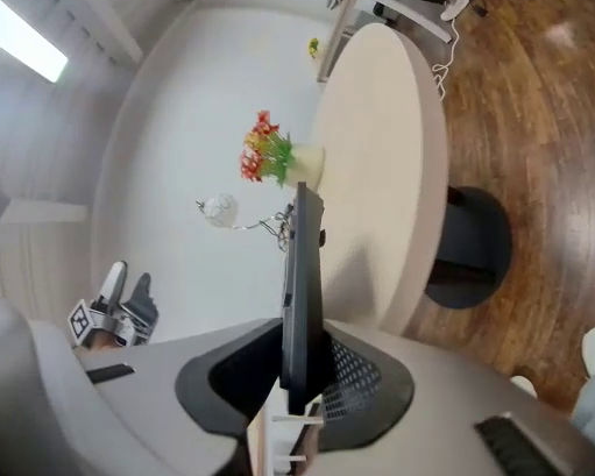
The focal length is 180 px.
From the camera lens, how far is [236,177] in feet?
4.50

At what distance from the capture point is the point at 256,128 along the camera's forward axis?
325 mm

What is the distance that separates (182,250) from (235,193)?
688 mm

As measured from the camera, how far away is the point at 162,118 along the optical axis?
1.26 m

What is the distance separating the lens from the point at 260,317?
4.789ft

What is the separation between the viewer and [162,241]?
136.0 centimetres

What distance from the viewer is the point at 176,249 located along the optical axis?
4.510ft

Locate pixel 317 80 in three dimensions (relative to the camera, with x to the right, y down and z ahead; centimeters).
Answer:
(19.1, -154.1, 135.1)

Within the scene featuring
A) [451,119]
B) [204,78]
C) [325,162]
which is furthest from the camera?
[204,78]

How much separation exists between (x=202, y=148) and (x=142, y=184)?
689mm

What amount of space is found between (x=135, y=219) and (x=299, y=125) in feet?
5.81

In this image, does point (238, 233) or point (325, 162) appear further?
point (238, 233)

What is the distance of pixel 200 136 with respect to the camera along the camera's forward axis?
1317 millimetres

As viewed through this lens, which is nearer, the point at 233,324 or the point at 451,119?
the point at 451,119

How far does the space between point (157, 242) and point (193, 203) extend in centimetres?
51.3

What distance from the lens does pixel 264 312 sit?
146.0 centimetres

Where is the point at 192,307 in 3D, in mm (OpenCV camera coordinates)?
(-944, 642, 1417)
